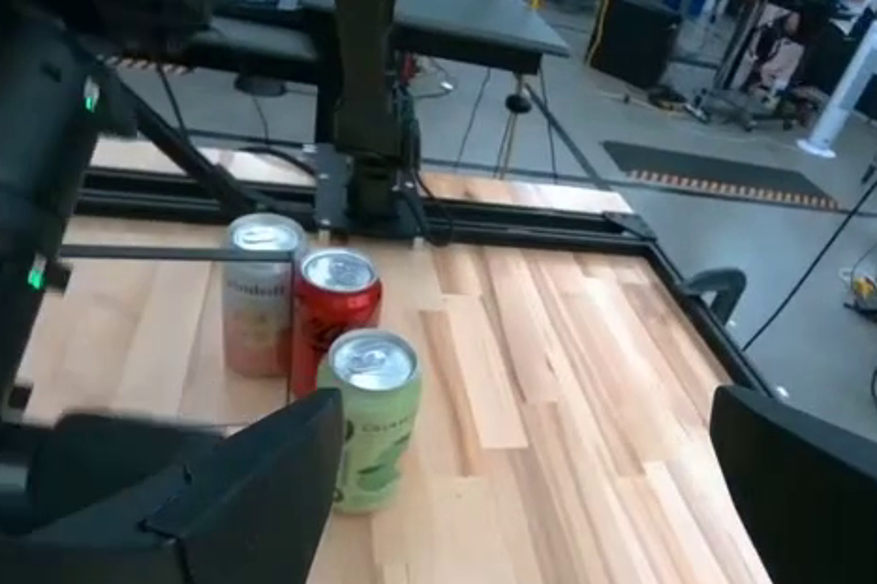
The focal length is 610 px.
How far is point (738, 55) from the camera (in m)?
4.612
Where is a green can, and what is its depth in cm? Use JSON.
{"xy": [372, 365], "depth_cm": 36.7}
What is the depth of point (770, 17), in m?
4.411
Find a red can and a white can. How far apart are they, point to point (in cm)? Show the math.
Red can: pixel (338, 284), depth ≈ 42.4 cm
White can: pixel (260, 284), depth ≈ 44.1 cm
Offset in the image plane ≈ 6.1 cm
Depth offset = 44.1 − 42.4 = 1.7 cm
Total distance = √(offset in the image plane² + depth offset²) = √(6.1² + 1.7²) = 6.3 cm
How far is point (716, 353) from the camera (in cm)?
66.8
